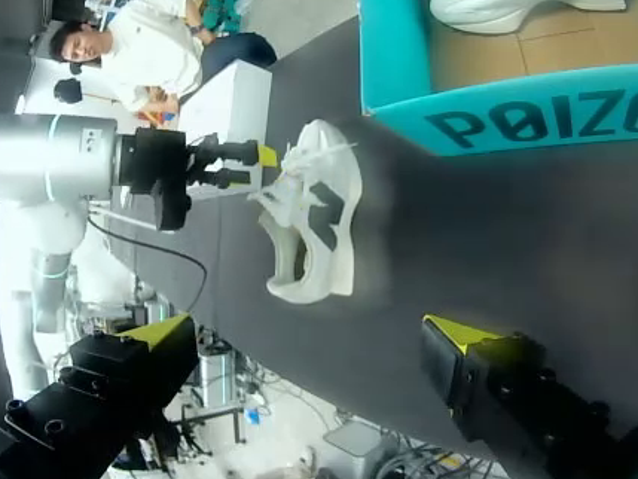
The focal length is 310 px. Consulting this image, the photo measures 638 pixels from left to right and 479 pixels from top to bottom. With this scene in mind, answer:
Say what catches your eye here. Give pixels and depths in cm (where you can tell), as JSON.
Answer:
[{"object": "teal shoebox", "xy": [562, 115], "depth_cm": 19.4}, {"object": "shoe", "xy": [308, 213]}]

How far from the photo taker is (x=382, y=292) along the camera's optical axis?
1.440 ft

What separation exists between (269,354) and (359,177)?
410mm

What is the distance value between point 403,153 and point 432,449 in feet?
3.643

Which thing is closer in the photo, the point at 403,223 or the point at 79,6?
the point at 403,223

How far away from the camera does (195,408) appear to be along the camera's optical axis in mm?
2827

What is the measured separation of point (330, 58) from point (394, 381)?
567 mm

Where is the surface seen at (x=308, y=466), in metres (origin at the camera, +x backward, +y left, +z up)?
(-1.541, 0.053, -1.383)

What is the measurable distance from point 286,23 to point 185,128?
69.25 inches

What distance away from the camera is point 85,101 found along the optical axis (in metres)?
3.355

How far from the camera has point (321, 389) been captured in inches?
20.40

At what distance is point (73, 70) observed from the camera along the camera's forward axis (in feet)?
10.072

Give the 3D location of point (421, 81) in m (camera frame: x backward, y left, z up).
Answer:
(-0.352, -0.134, 0.200)

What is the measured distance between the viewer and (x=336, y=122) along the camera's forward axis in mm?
514

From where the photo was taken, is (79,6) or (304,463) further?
(79,6)

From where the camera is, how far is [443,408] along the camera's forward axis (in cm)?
35.4

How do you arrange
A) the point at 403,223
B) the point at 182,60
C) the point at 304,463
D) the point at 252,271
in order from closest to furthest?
the point at 403,223 < the point at 252,271 < the point at 182,60 < the point at 304,463

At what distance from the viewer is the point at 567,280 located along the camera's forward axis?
25.9 cm
